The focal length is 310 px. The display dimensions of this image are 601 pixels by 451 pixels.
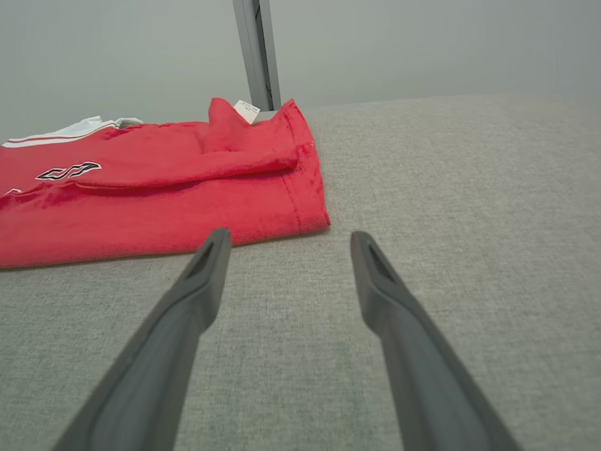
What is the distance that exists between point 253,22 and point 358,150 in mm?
464

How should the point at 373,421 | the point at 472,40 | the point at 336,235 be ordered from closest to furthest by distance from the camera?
1. the point at 373,421
2. the point at 336,235
3. the point at 472,40

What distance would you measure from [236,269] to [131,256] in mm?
71

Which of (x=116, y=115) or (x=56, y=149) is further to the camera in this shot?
(x=116, y=115)

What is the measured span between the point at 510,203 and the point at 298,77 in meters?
0.536

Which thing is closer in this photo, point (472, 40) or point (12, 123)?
point (472, 40)

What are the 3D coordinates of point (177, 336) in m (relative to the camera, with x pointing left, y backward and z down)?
(0.027, -0.067, 0.025)

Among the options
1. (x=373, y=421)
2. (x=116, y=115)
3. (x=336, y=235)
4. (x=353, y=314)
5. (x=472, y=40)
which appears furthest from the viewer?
(x=116, y=115)

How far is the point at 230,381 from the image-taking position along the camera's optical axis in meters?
0.134

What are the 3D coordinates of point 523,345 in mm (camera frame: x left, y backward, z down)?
(-99, -136, 53)

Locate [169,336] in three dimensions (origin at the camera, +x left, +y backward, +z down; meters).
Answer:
(0.029, -0.066, 0.024)

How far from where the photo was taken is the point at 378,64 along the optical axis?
0.605 meters

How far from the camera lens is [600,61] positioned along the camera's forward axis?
571 mm

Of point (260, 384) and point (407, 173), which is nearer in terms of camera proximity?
point (260, 384)

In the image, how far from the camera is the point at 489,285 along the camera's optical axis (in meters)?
0.158

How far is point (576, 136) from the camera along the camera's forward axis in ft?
0.879

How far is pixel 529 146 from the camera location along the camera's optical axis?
255 millimetres

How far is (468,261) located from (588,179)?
13.6 centimetres

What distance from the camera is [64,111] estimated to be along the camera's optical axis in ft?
2.246

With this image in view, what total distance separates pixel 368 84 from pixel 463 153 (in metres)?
0.443

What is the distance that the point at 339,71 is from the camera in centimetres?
61.7

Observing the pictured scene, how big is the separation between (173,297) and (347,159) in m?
0.209

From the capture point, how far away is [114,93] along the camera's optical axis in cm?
65.8
